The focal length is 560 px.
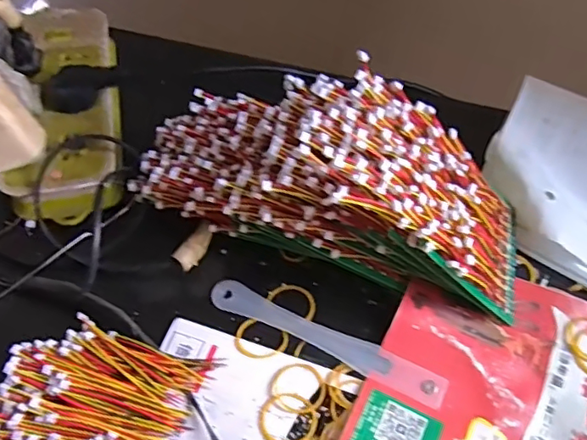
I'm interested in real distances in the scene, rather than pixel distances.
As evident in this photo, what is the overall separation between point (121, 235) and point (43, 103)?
115 mm

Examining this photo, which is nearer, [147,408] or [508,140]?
[147,408]

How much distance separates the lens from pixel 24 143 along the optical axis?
0.361 m

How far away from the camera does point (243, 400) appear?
32.1cm

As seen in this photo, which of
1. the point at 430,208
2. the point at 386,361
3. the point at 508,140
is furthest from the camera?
the point at 508,140

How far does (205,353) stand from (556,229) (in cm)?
24.8

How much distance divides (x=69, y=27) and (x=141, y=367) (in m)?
0.288

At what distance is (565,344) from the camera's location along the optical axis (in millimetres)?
343

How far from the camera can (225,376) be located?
0.330m

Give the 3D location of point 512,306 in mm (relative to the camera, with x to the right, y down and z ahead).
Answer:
(141, 56, 357)

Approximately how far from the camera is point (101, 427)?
30.5 cm

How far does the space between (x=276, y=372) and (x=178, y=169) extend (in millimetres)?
139

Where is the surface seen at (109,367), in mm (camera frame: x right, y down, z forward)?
(-105, 85, 324)

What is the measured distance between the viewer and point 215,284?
36.6 cm

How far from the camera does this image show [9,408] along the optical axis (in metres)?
0.304

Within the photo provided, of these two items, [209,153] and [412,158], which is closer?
[412,158]

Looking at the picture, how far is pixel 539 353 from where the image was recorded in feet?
1.124

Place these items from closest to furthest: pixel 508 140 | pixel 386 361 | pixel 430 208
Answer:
pixel 430 208, pixel 386 361, pixel 508 140

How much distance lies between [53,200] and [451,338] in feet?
0.886

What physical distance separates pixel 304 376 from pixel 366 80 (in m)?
0.174

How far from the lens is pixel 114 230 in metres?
0.379

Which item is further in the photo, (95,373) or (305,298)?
(305,298)

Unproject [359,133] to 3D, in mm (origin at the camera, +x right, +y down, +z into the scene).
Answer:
(34, -45, 295)
